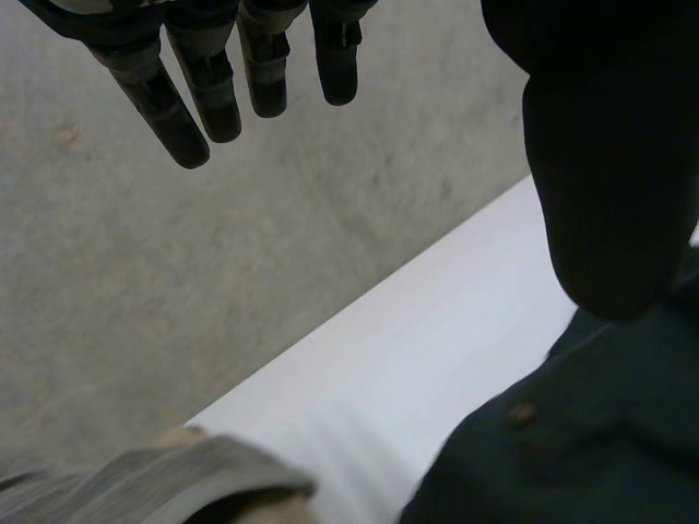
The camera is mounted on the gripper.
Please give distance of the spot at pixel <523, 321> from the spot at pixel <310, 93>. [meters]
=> 0.437
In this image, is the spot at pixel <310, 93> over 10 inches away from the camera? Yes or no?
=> yes
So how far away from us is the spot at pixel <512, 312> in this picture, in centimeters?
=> 46.3
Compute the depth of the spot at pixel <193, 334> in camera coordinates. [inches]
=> 23.8
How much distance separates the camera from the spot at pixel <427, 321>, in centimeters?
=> 53.5
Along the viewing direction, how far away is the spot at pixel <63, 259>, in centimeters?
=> 52.1
